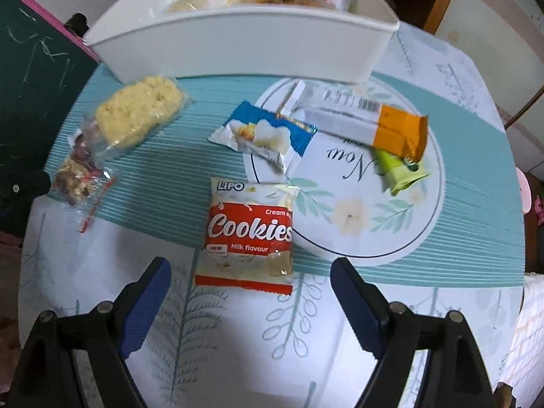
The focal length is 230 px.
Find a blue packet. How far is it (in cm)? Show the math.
Position in the image: (261, 133)
Endpoints: (253, 154), (272, 112)
Span in the image = sqrt((272 - 253)**2 + (154 - 112)**2) = 46 px
Real span ~ 3.6 cm
Distance from the camera = focal length * real span / span in the image = 230 * 3.6 / 46 = 18.0 cm
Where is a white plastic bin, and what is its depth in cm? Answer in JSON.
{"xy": [139, 42], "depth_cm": 16.6}
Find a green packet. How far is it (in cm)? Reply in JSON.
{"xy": [406, 172], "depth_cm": 15.7}
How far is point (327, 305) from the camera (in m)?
0.149
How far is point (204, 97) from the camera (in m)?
0.213
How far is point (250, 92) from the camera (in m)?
0.211
